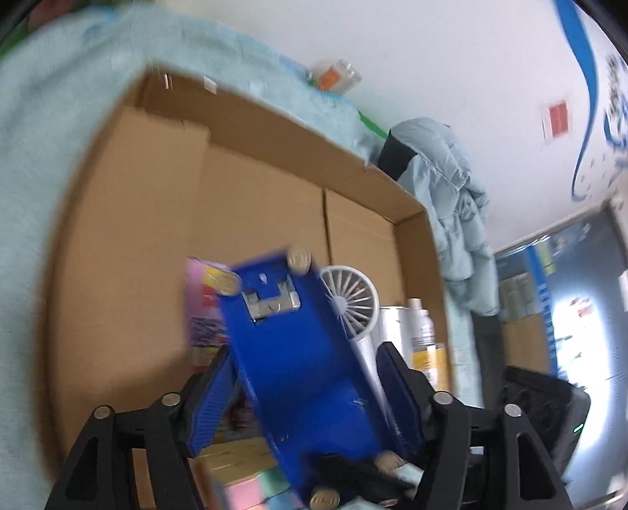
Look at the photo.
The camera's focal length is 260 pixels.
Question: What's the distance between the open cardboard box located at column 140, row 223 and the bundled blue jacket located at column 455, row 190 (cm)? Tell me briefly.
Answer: ~50.7cm

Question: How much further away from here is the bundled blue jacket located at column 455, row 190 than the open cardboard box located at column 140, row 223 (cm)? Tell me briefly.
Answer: About 30.7cm.

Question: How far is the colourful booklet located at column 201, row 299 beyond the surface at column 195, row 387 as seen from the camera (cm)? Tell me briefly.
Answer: The colourful booklet located at column 201, row 299 sits 10.3cm further back.

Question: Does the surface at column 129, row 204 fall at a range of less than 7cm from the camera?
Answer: no

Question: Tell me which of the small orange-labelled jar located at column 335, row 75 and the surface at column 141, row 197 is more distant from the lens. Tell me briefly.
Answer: The small orange-labelled jar located at column 335, row 75.

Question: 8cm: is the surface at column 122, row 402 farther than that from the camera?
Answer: yes

